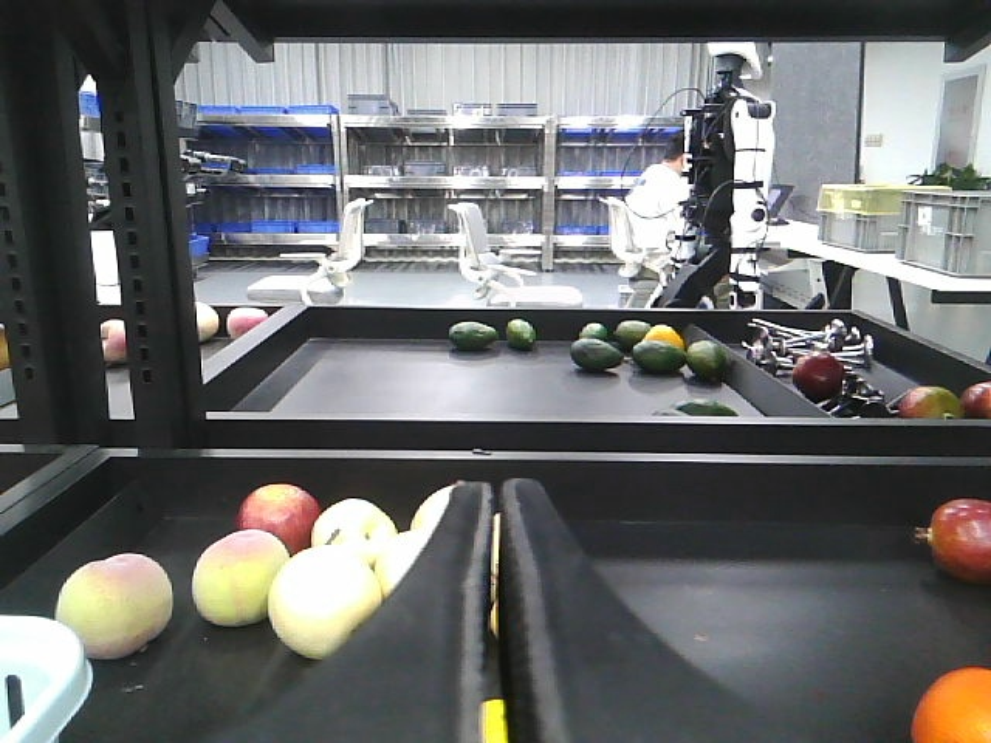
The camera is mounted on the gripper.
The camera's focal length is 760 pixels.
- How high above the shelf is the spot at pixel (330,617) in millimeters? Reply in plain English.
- It's 53 millimeters up.
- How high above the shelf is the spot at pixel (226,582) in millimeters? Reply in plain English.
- It's 50 millimeters up.
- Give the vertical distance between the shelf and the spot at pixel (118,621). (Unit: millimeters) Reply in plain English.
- It's 46 millimeters up.
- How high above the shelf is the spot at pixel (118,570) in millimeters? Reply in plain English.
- Its height is 72 millimeters.
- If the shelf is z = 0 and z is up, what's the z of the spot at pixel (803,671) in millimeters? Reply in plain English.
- It's 0 millimeters up.
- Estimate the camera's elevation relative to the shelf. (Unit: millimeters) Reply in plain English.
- It's 386 millimeters up.
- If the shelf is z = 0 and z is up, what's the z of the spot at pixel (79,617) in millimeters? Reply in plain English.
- It's 51 millimeters up.
